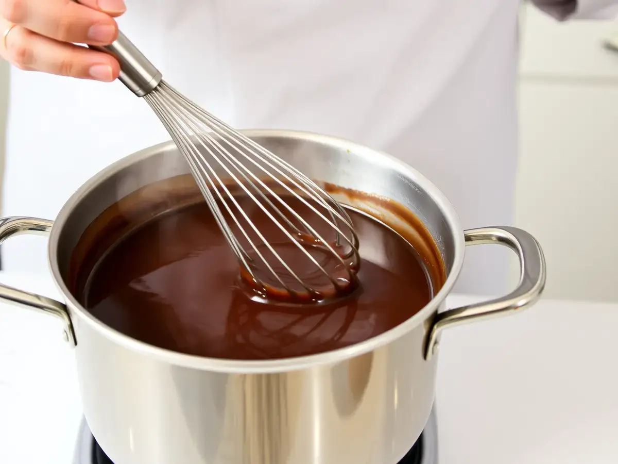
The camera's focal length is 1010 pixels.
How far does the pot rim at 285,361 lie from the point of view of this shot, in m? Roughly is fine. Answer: 0.48 m
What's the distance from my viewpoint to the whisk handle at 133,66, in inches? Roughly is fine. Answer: 23 in
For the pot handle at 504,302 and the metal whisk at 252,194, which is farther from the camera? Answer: the metal whisk
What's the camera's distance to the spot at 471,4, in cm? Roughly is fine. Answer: 83 cm
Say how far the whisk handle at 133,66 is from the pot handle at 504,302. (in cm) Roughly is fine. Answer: 25 cm
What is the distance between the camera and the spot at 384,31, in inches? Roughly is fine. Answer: 32 in
